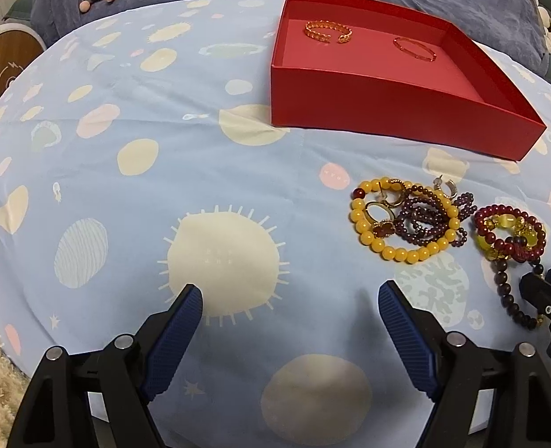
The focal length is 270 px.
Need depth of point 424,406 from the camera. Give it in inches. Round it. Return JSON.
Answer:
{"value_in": 4}
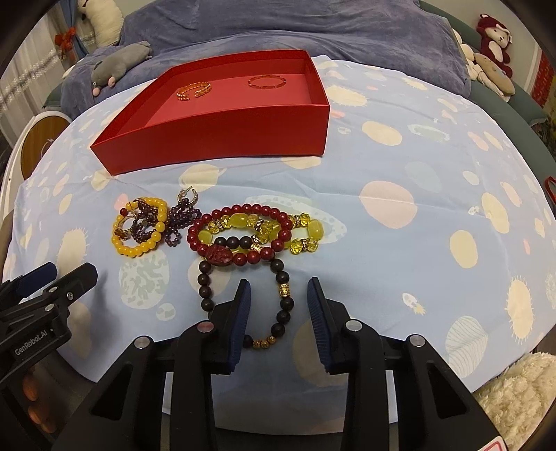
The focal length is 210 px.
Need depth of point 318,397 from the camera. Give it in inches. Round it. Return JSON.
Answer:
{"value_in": 4}
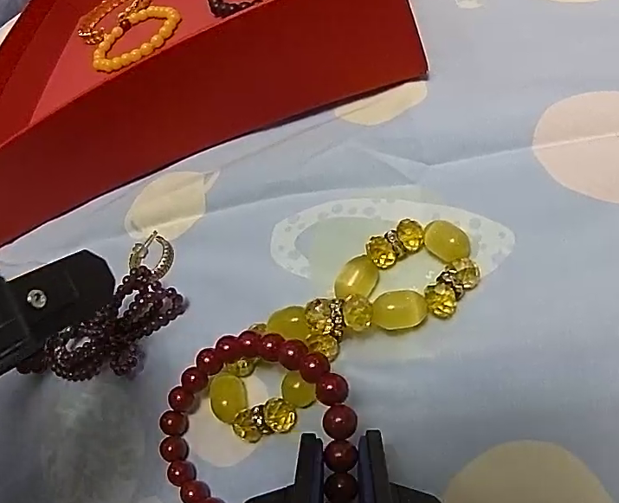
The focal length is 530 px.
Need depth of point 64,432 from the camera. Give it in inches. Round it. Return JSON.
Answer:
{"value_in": 7}
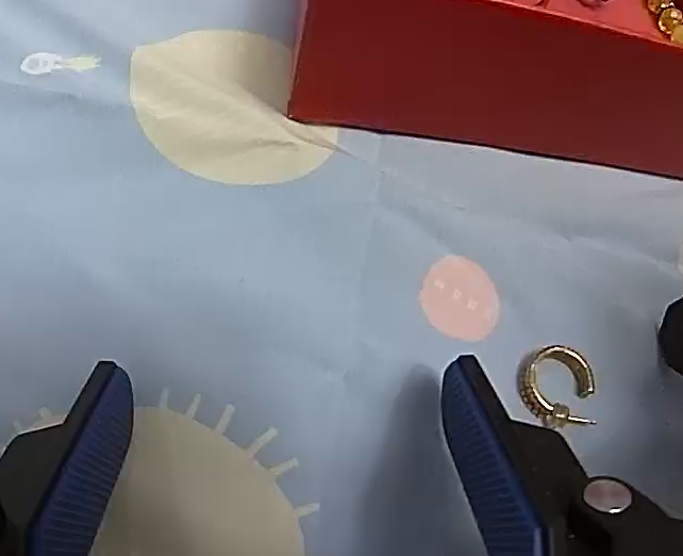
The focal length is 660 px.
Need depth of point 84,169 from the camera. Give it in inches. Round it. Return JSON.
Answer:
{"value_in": 5}
